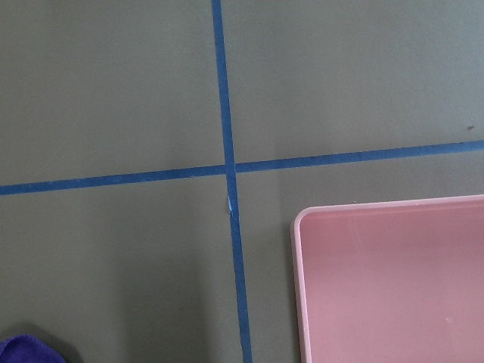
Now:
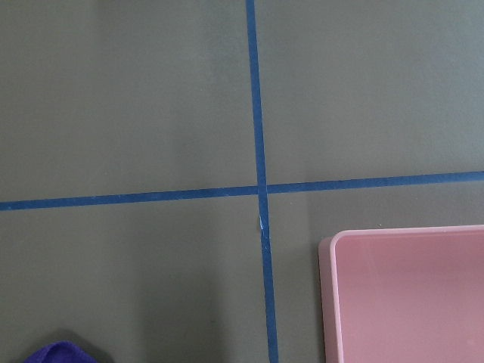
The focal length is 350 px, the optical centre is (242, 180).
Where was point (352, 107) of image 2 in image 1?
[323, 78]
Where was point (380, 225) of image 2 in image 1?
[355, 202]
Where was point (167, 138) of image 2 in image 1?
[127, 117]
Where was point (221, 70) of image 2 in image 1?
[184, 42]
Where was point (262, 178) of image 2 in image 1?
[230, 156]
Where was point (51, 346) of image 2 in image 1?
[10, 340]
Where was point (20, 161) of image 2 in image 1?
out of view
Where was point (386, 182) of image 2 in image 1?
[360, 157]
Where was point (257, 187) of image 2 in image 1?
[225, 167]
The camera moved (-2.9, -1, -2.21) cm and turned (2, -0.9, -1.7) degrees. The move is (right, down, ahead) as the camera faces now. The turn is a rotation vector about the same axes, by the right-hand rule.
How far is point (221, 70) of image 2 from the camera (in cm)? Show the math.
In image 1: (184, 42)
Lens distortion: small
With the camera's turn undone = (184, 42) rotated by (-2, 0.9, 1.7) degrees = (194, 55)
Disparity in x = 194 - 221 = -27 px
Pixels from centre = 194 - 242 = -48 px
Depth = (focal length * move right - pixels from centre * move ahead) / disparity = (350 * (-2.9) - (-48) * (-2.21)) / (-27) = (-1015 - 106.08) / (-27) = -1121.08 / (-27) = 41.5 cm
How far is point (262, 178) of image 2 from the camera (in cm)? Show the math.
In image 1: (230, 156)
Lens distortion: small
With the camera's turn undone = (230, 156) rotated by (-2, 0.9, 1.7) degrees = (236, 168)
Disparity in x = 236 - 262 = -26 px
Pixels from centre = 236 - 242 = -6 px
Depth = (focal length * move right - pixels from centre * move ahead) / disparity = (350 * (-2.9) - (-6) * (-2.21)) / (-26) = (-1015 - 13.26) / (-26) = -1028.26 / (-26) = 39.5 cm
